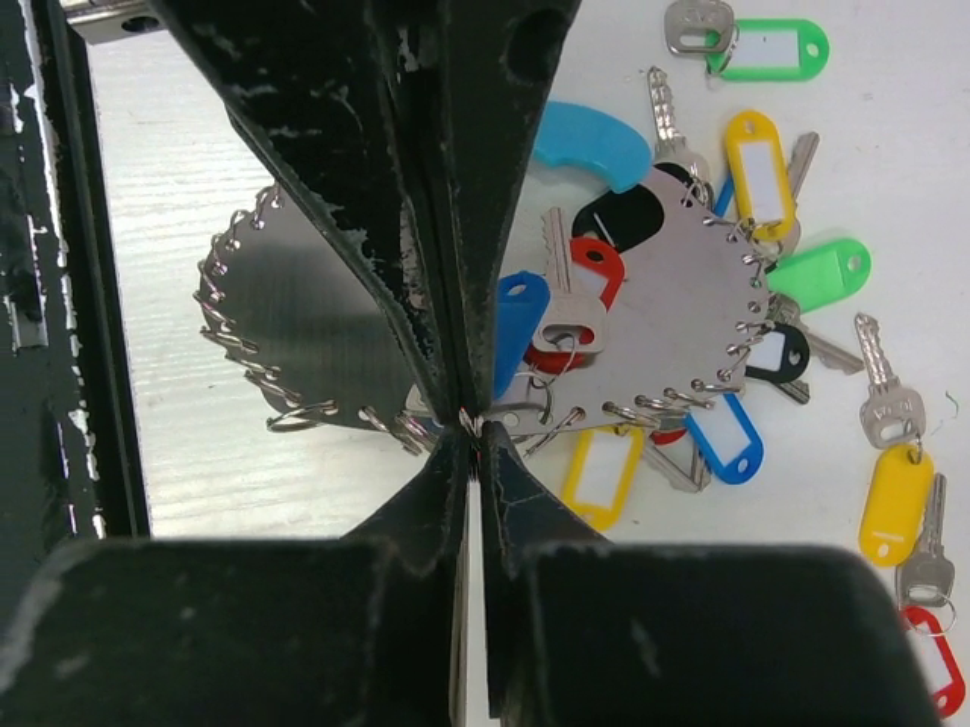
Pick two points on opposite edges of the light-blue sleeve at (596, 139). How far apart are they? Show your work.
True size ≈ 2.1 cm
Edges: (586, 170), (606, 114)
Size in the image = √((606 - 586)² + (170 - 114)²) = 59 px
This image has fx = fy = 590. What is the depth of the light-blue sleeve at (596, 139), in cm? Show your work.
Depth = focal length · true size / size in the image = 590 · 2.1 / 59 = 21.0 cm
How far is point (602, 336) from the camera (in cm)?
16.6
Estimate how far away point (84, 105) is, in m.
0.196
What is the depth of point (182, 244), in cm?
20.1
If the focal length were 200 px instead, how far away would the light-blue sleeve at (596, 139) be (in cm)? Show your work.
Depth = focal length · true size / size in the image = 200 · 2.1 / 59 = 7.1 cm
